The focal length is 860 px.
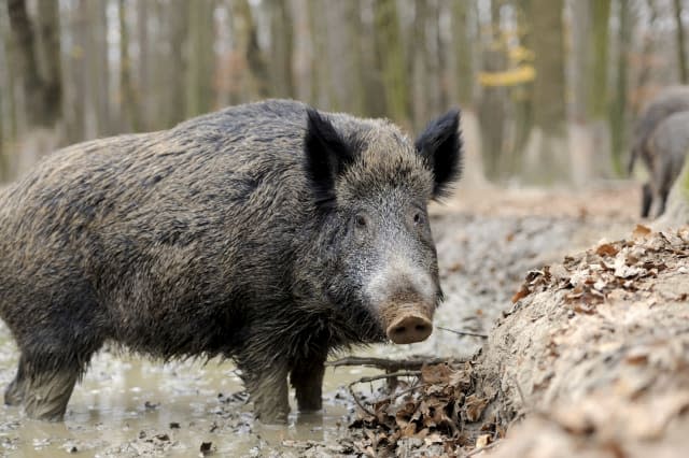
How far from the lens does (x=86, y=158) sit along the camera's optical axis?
22.0 feet

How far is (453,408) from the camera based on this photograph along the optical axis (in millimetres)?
5082

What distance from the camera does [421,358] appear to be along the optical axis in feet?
19.8

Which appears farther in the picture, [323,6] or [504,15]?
[504,15]

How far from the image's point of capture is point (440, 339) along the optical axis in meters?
8.17

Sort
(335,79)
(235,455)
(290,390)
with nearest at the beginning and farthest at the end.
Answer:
(235,455) → (290,390) → (335,79)

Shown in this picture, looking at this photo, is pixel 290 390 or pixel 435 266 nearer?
pixel 435 266

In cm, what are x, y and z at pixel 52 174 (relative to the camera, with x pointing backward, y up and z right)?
(-667, 42, -226)

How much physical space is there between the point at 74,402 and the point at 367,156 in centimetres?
326

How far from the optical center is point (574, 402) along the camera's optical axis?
301 cm

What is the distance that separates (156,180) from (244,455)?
2.20 metres

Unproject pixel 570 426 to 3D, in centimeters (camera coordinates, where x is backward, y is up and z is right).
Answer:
(-272, -62, 71)

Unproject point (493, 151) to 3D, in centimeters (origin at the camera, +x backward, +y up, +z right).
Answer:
(-3219, 292, 558)

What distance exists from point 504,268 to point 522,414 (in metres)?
6.87

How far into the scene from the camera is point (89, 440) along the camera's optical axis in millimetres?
5820

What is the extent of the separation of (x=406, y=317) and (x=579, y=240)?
5836mm

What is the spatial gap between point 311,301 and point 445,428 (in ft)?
4.51

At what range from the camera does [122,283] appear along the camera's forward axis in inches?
247

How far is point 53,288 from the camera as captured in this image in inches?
248

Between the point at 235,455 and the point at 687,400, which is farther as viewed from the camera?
the point at 235,455

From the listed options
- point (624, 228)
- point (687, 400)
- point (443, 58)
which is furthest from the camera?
point (443, 58)

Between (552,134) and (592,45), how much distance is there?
85.2 inches

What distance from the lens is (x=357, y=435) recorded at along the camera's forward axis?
18.1ft
